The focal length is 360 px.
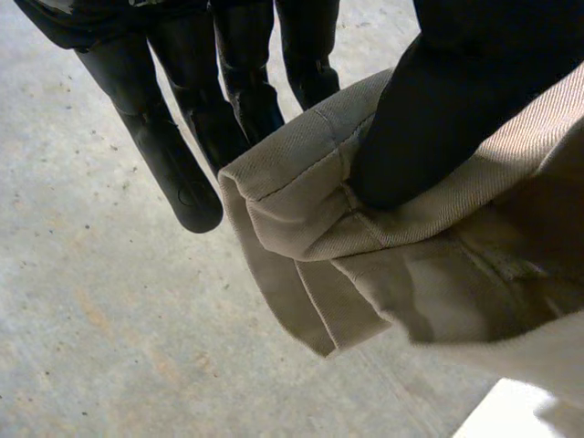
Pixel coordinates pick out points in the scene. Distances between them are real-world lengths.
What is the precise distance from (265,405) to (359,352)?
0.200 meters

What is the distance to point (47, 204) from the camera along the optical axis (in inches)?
26.72

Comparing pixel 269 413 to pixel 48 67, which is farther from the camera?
pixel 48 67

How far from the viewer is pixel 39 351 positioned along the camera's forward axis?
609 mm

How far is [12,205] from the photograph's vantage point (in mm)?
668

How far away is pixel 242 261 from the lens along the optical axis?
70.5cm

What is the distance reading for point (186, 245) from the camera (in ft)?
2.287

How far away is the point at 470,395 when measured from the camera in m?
0.700

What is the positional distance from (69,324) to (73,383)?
0.099 m

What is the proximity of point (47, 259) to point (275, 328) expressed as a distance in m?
0.437

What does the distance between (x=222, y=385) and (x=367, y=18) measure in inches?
36.74

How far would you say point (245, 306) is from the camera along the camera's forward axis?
68.3cm

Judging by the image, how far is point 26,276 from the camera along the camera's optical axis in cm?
63.9

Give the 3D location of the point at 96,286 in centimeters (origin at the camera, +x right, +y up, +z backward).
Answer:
(-36.0, -11.7, -65.2)

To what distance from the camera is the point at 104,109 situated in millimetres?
751

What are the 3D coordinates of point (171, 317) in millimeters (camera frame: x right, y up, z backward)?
(-224, -175, -657)

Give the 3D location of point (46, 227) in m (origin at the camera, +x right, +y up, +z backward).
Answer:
(-0.462, -0.011, -0.667)

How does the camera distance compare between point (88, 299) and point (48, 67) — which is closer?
point (88, 299)

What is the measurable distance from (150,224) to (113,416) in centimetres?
34.1

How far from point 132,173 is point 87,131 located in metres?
0.134
